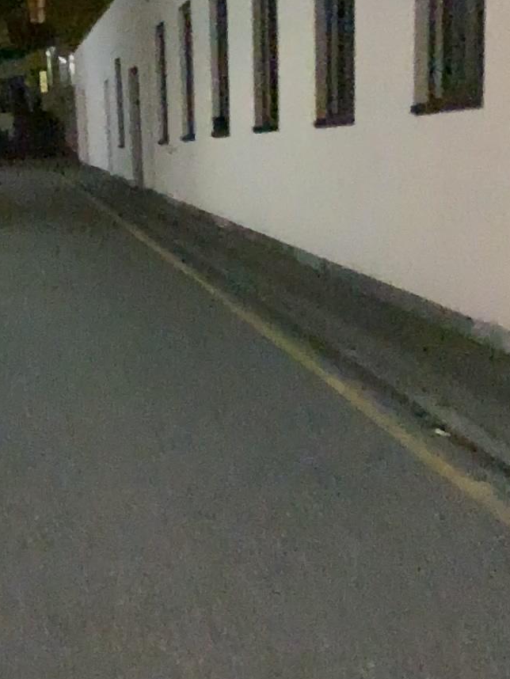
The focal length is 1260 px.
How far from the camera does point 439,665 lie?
10.6 feet

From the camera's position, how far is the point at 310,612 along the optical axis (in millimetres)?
3584

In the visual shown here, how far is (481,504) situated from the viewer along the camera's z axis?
4.59 m

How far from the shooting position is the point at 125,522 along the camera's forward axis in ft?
14.2

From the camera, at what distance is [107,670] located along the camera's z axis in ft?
10.4

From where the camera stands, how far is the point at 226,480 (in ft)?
15.8
